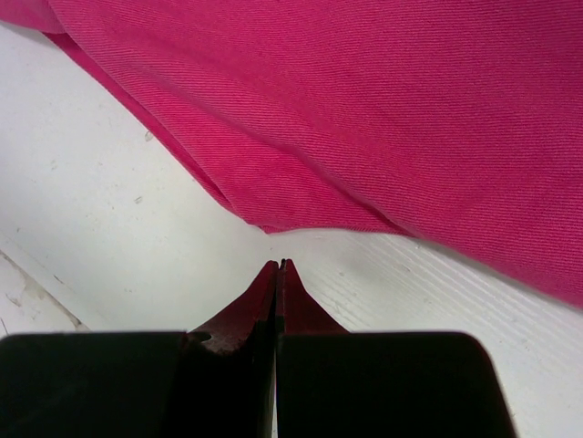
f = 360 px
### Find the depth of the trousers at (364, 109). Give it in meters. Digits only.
0.193

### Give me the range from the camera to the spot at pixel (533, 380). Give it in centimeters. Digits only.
18.6

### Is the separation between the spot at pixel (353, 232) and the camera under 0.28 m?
Yes

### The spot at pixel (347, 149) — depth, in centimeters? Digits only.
18.3

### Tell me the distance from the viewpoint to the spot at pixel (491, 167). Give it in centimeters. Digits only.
17.5

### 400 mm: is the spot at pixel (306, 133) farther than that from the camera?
No

